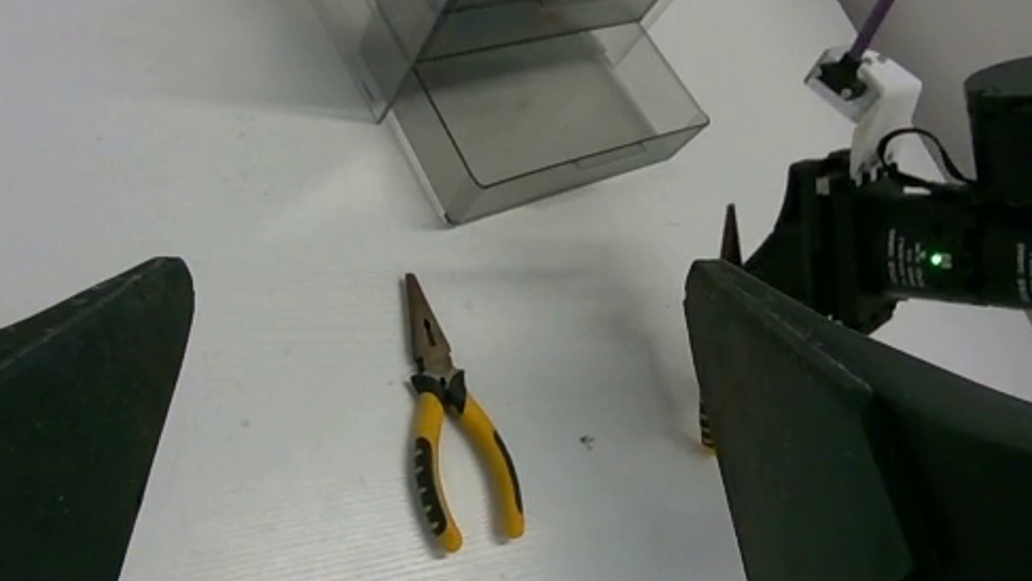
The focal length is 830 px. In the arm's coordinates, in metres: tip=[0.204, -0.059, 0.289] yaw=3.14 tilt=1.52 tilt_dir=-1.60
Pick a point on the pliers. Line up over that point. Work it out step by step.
Pliers: pixel (437, 384)
Going straight down, the gripper lands at: (190, 577)
Gap right in the image ≈ 0.115 m
Gap up in the image ≈ 0.107 m
Image right, in the arm's axes = (cos(yaw), sin(yaw)) = (cos(3.14), sin(3.14)) = (-1.000, 0.002)
Image up, in the arm's axes = (-sin(yaw), cos(yaw)) = (-0.002, -1.000)
Move = gap right · image right + gap up · image up = 0.115 · (-1.000, 0.002) + 0.107 · (-0.002, -1.000) = (-0.115, -0.107) m
Target = tip + move = (0.204, -0.059) + (-0.115, -0.107) = (0.089, -0.166) m
Length of the move = √((-0.115)² + (-0.107)²) = 0.157 m
Lined up before moving (within 0.02 m)? 0.157 ≥ 0.02, so no
